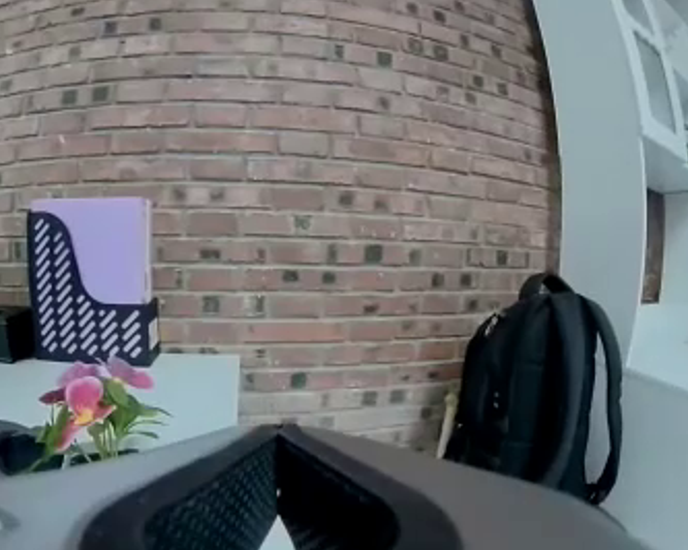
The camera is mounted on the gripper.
- sensor-to-spot at x=327, y=313 distance: 69.4 cm.
- Euclidean distance the spot at x=360, y=176 to the spot at x=112, y=327: 60.2 cm.
- Euclidean the spot at x=253, y=300–the spot at x=525, y=182: 79.8 cm.
- depth of the spot at x=253, y=300: 63.9 cm.
